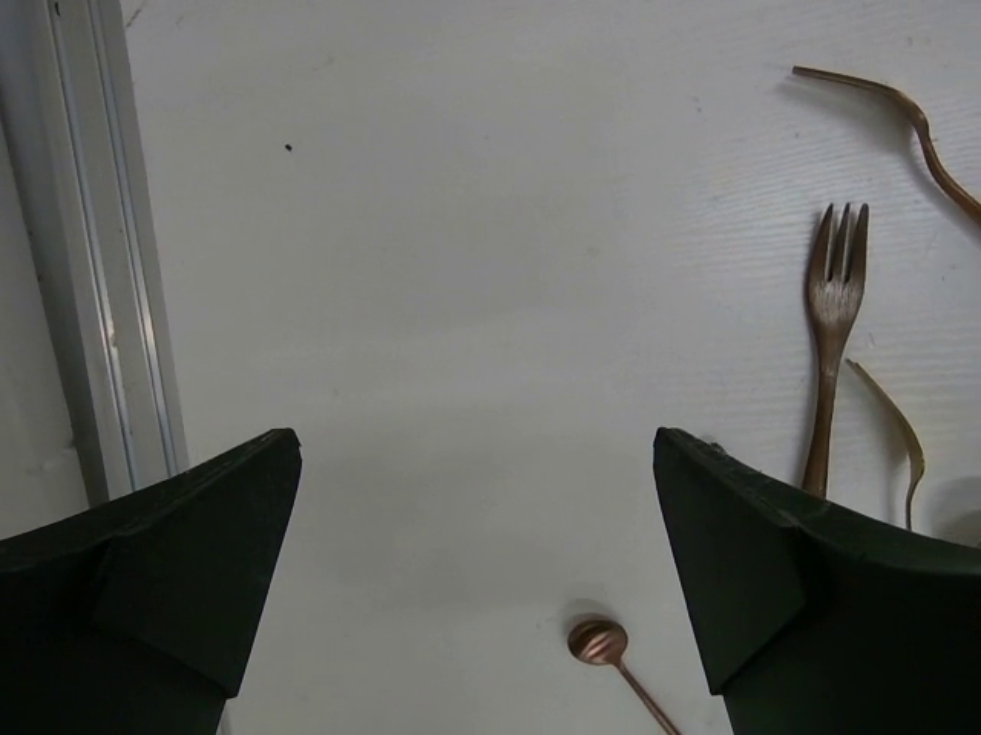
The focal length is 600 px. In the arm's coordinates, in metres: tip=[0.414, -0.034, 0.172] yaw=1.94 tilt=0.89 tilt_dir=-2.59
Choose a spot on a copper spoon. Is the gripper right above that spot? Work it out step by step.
Copper spoon: at (598, 642)
Going straight down, the gripper lands at: (553, 400)
Error right in the image ≈ 0.023 m
Error up in the image ≈ -0.118 m
Image right, in the arm's axes = (cos(yaw), sin(yaw)) = (cos(1.94), sin(1.94)) = (-0.361, 0.933)
Image up, in the arm's axes = (-sin(yaw), cos(yaw)) = (-0.933, -0.361)
Move = error right × image right + error up × image up = 0.023 × (-0.361, 0.933) + (-0.118) × (-0.933, -0.361) = (0.102, 0.064) m
Target = tip + move = (0.414, -0.034) + (0.102, 0.064) = (0.516, 0.030) m
Distance to move = √(0.102² + 0.064²) = 0.120 m
Lined up (within 0.02 m)? 0.120 ≥ 0.02, so no
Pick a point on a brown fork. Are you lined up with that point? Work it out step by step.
Brown fork: at (836, 271)
Going straight down, the gripper lands at: (553, 400)
Error right in the image ≈ 0.128 m
Error up in the image ≈ 0.059 m
Image right, in the arm's axes = (cos(yaw), sin(yaw)) = (cos(1.94), sin(1.94)) = (-0.361, 0.933)
Image up, in the arm's axes = (-sin(yaw), cos(yaw)) = (-0.933, -0.361)
Move = error right × image right + error up × image up = 0.128 × (-0.361, 0.933) + 0.059 × (-0.933, -0.361) = (-0.101, 0.098) m
Target = tip + move = (0.414, -0.034) + (-0.101, 0.098) = (0.313, 0.064) m
Distance to move = √((-0.101)² + 0.098²) = 0.141 m
Lined up (within 0.02 m)? 0.141 ≥ 0.02, so no
